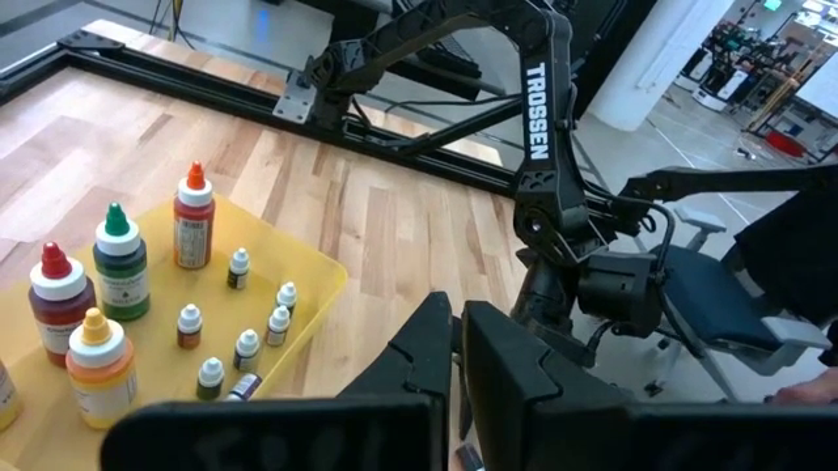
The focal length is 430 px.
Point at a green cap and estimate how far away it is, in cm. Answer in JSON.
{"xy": [118, 228], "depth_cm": 31.2}
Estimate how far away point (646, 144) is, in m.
4.163
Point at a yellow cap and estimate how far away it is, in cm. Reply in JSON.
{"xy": [97, 329], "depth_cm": 25.1}
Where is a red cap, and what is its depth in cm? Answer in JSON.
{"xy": [56, 268], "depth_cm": 27.3}
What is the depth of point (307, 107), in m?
0.696
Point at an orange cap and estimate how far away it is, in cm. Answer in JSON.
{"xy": [197, 183], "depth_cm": 37.6}
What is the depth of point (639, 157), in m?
3.848
